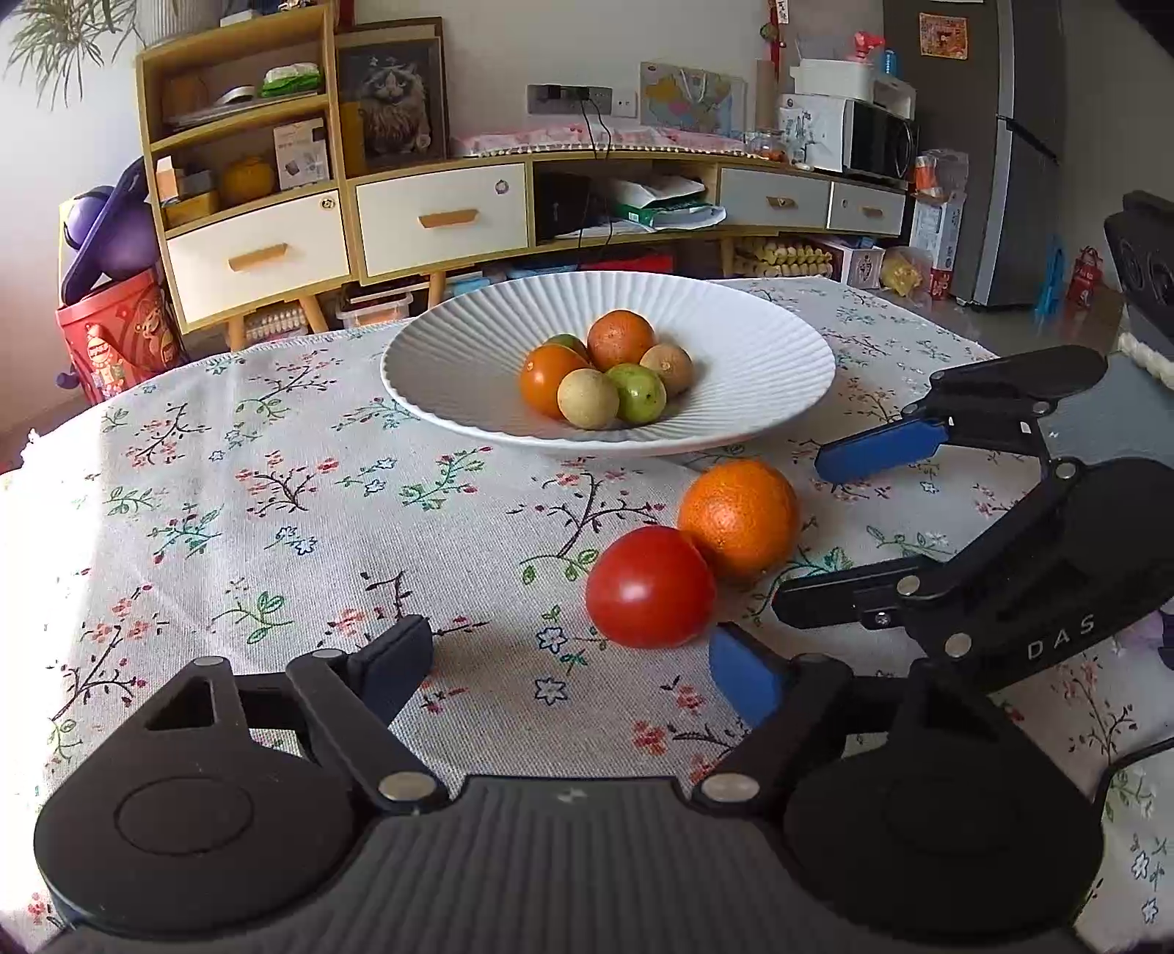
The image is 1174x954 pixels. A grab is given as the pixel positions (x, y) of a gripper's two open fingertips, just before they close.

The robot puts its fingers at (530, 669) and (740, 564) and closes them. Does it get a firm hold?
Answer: Yes

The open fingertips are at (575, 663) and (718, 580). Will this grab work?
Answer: Yes

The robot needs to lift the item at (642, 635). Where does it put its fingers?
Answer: [[548, 597], [744, 625]]

